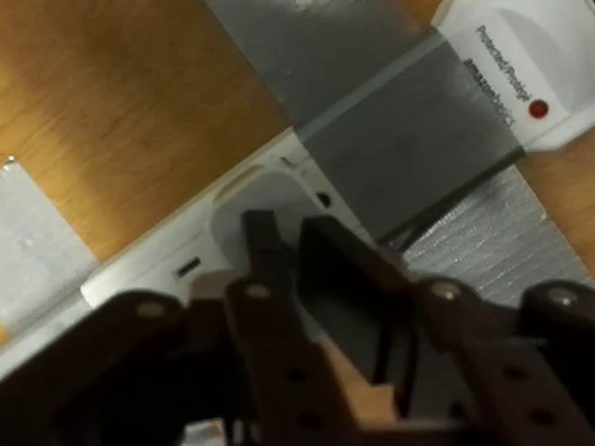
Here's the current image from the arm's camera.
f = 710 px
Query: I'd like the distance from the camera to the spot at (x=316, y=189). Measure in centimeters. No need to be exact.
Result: 21 cm
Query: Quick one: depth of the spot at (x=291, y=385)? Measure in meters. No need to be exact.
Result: 0.09 m
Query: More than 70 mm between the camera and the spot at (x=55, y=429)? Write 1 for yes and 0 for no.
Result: 1
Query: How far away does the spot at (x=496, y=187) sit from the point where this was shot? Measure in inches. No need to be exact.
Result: 9 in
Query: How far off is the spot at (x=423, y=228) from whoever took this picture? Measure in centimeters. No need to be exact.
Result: 24 cm
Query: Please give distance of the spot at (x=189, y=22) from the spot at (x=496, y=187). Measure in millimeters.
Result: 111 mm
